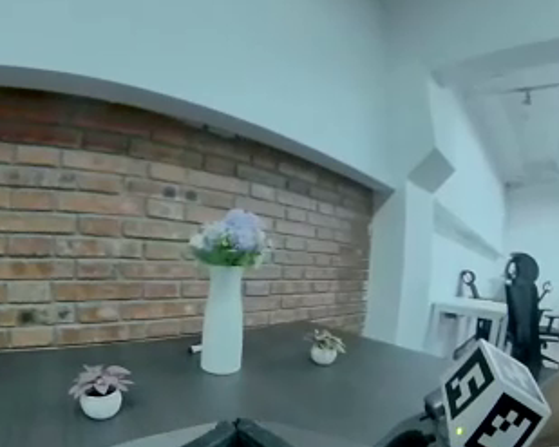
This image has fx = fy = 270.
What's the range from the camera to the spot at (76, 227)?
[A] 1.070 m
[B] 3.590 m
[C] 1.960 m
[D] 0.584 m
[D]
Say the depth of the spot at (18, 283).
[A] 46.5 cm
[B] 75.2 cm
[A]
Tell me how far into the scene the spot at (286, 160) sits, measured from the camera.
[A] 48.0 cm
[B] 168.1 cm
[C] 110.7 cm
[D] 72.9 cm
[C]
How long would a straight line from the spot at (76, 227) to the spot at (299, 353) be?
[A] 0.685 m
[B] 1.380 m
[A]
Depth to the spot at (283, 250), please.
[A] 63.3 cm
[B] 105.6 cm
[B]
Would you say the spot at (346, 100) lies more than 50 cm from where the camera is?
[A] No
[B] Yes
[B]
